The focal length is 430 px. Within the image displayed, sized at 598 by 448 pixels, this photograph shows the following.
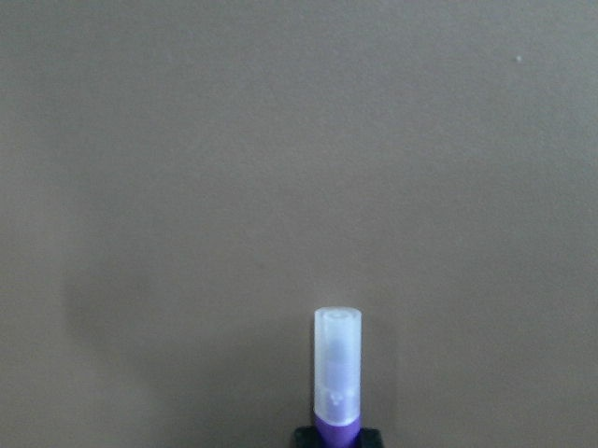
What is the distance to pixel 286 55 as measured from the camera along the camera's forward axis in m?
0.14

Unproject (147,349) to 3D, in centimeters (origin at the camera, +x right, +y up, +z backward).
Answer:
(-5.5, -4.6, -15.5)

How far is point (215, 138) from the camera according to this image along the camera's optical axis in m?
0.15

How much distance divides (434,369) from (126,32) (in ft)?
0.51

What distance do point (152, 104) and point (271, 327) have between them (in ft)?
0.28

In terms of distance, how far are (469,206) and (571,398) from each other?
0.260 ft

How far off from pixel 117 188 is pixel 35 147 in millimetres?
31

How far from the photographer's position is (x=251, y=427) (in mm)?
158

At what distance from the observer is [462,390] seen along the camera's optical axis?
15.4cm

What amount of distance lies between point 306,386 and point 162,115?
107 millimetres

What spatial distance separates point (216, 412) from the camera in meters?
0.16

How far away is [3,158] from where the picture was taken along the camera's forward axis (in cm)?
14.8

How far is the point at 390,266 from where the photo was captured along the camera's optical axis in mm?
150

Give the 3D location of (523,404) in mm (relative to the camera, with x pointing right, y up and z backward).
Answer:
(80, -65, -155)

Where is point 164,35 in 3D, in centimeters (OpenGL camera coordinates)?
(-4.5, 6.2, -14.3)

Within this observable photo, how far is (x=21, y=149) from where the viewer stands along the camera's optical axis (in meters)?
0.15

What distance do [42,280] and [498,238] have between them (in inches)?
6.31

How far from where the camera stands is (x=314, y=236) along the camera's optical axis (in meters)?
0.15
